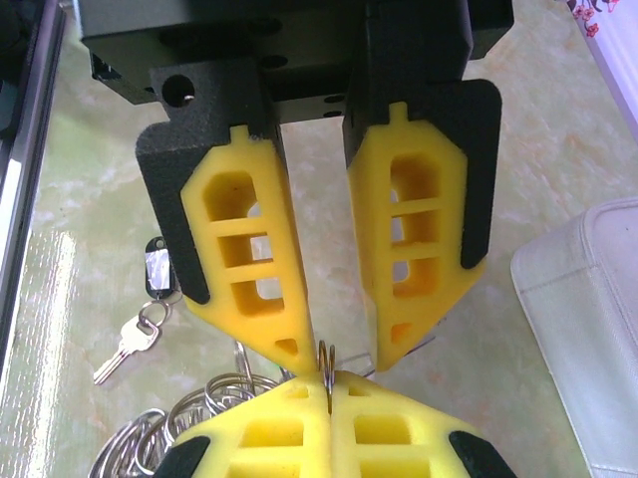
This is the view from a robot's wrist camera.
How far is the surface at (143,236) to the surface at (545,177)? Report lengths in metres. Just the number.

0.443

I need to know: is the surface at (406,187) over 0.066 meters from the camera? True or false?

true

What's the camera depth reading for the surface at (395,323)? Report lengths in metres. Just the number.

0.091

Which has the larger distance to the camera, the surface at (289,123) or the surface at (175,74)?

surface at (289,123)

What's the depth of the surface at (583,448) in this frame? Report lengths in metres. Just the number.

0.333

does the surface at (143,236) sit closer to the lens than the surface at (545,177) does
True or false?

true

Determine the distance from the surface at (289,123) to the surface at (406,187). Report lengths in metres. Just the number.

0.322

